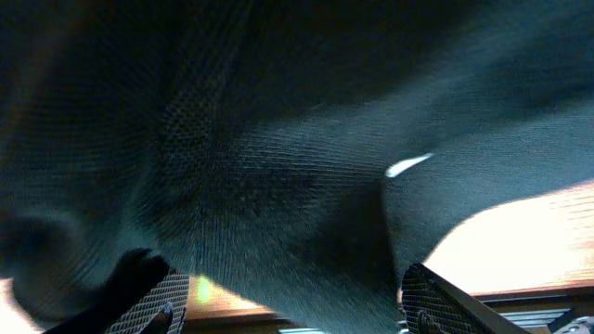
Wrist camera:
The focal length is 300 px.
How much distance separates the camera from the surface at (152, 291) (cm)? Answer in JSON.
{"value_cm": 7.8}
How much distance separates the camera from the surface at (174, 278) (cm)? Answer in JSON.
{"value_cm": 9.3}
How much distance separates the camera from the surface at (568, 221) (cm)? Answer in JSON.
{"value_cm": 21.2}
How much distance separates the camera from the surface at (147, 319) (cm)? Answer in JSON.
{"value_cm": 7.7}
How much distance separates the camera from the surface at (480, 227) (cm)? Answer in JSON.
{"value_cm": 21.7}
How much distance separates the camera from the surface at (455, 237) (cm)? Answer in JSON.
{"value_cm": 22.6}
